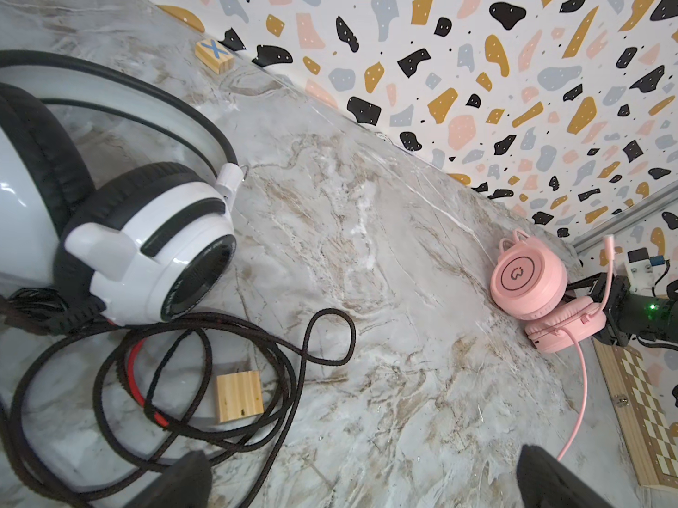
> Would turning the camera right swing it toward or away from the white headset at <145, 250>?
away from
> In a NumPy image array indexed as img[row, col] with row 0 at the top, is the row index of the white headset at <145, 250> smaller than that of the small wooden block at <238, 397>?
yes
